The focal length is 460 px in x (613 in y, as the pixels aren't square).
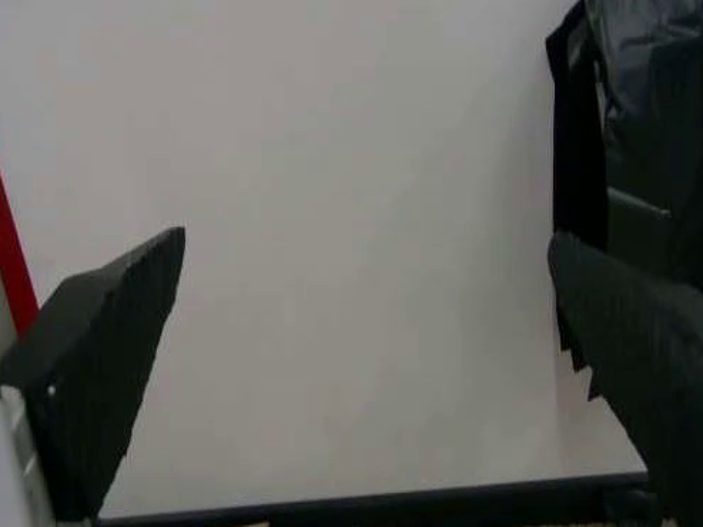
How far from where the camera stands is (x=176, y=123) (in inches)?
19.17

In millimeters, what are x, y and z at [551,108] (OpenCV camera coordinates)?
(206, -120, 482)

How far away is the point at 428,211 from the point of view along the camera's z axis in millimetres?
513

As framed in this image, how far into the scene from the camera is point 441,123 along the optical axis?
486 mm

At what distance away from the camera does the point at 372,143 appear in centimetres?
49.3

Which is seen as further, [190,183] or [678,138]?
[190,183]

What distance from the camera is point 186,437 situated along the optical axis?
0.602 metres

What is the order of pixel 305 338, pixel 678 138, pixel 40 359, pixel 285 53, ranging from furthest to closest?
pixel 305 338
pixel 285 53
pixel 678 138
pixel 40 359

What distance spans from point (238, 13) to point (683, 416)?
462 millimetres

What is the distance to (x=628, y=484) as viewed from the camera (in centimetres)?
60.2

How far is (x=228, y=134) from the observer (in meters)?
0.491

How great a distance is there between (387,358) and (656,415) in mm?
482

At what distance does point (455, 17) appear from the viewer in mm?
457

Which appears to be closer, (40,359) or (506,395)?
(40,359)

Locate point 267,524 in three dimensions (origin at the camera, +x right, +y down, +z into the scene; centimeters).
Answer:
(-10.8, 25.2, 59.6)

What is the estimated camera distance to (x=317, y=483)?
2.031 ft

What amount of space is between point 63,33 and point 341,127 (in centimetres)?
30.2

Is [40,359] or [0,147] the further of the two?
[0,147]

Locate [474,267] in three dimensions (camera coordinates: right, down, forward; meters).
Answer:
(0.139, 0.003, 0.531)

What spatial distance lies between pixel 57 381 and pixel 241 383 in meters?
0.522

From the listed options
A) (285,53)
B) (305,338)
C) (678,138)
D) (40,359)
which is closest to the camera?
(40,359)

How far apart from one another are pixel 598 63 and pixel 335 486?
474mm

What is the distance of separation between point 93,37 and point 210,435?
38.1cm
